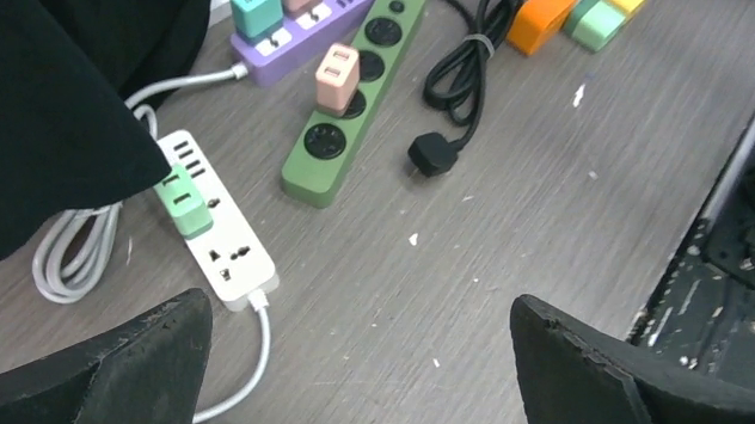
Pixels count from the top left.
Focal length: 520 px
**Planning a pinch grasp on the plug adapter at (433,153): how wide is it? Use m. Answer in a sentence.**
A grasp on the plug adapter at (433,153) requires a jaw opening of about 0.039 meters.

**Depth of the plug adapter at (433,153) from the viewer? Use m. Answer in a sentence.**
From where the picture was taken, the plug adapter at (433,153) is about 0.435 meters away.

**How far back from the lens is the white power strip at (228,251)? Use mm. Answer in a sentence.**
Along the camera's viewing axis, the white power strip at (228,251) is 404 millimeters out.

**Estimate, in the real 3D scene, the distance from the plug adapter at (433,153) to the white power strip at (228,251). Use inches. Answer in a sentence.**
The 3D distance between the plug adapter at (433,153) and the white power strip at (228,251) comes to 7.3 inches.

